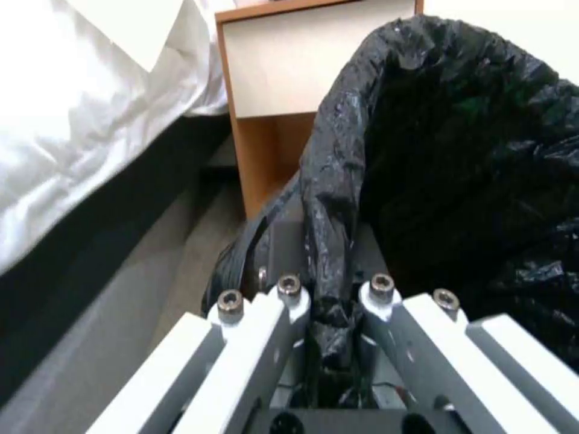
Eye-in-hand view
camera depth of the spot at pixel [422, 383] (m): 0.077
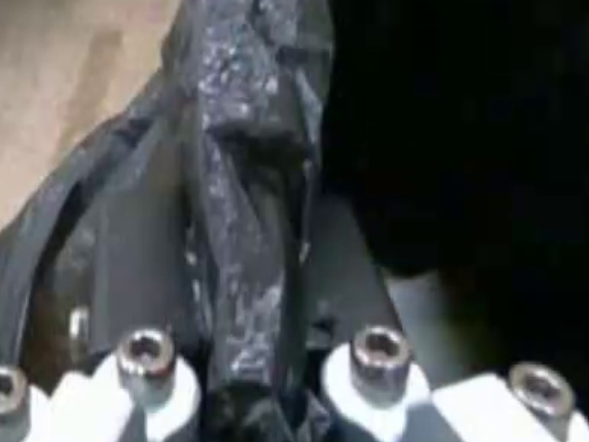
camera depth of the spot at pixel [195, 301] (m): 0.102
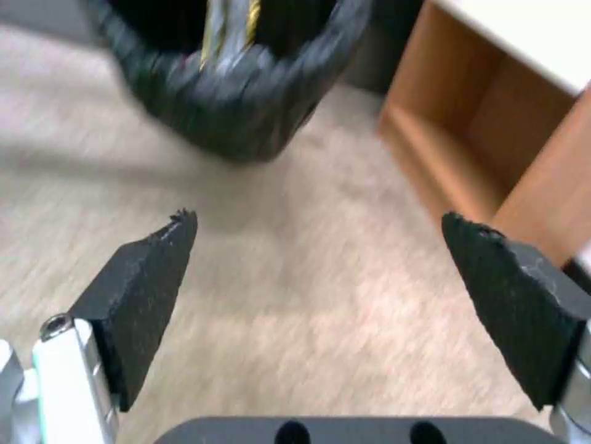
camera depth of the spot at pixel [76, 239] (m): 0.355
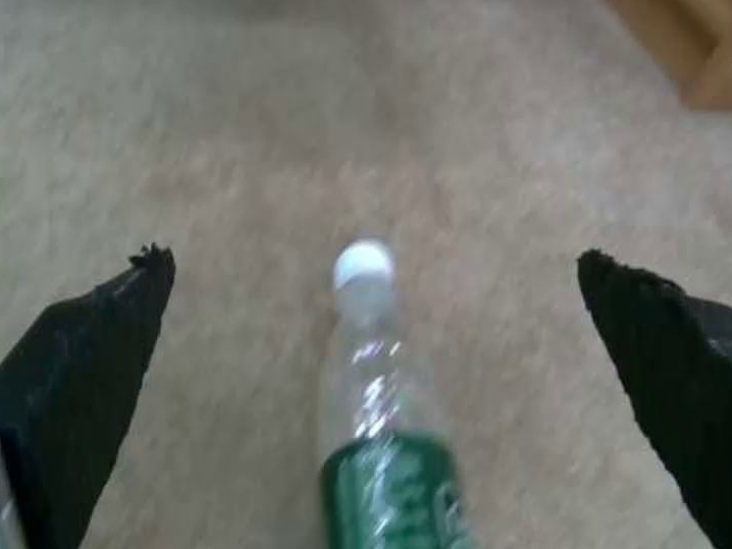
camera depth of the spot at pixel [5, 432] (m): 0.064
